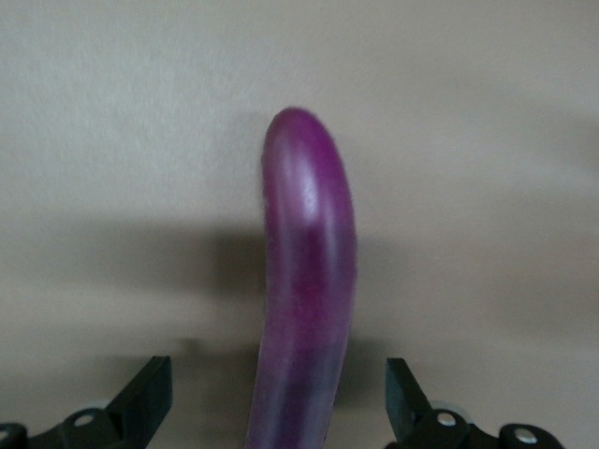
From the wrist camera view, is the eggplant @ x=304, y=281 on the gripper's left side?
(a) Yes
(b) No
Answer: b
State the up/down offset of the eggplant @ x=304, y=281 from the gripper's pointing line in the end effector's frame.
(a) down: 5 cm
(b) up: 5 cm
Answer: b
